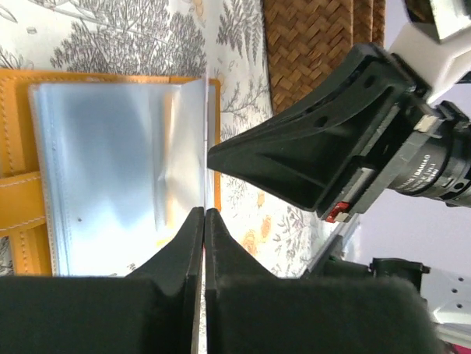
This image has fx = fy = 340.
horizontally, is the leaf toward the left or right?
left

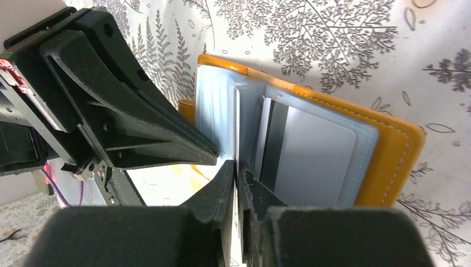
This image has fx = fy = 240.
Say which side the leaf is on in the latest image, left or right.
right

